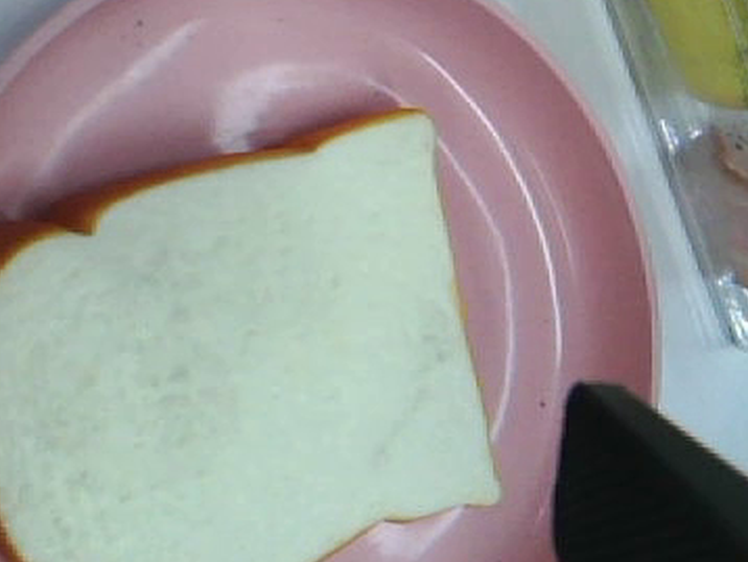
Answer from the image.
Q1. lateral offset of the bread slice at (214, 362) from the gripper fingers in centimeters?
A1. left 1.0

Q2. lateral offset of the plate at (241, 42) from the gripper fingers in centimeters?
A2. left 0.3

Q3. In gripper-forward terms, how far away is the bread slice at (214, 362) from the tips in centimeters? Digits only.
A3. 10.7

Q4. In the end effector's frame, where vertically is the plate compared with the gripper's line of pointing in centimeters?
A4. up 1.5

